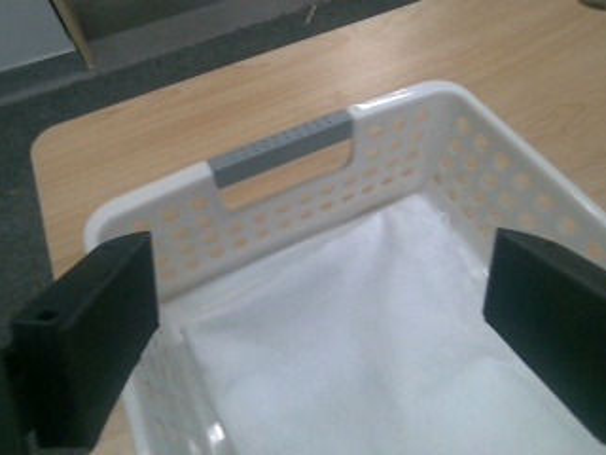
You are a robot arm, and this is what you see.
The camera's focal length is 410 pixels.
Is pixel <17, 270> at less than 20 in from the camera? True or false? False
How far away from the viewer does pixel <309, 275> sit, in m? Approx. 0.232 m
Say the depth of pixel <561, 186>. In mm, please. Approx. 194 mm
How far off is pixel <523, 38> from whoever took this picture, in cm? Approx. 38.9 cm
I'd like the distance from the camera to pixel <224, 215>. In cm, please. Approx. 22.1 cm
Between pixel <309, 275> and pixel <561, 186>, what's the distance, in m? Approx. 0.129 m
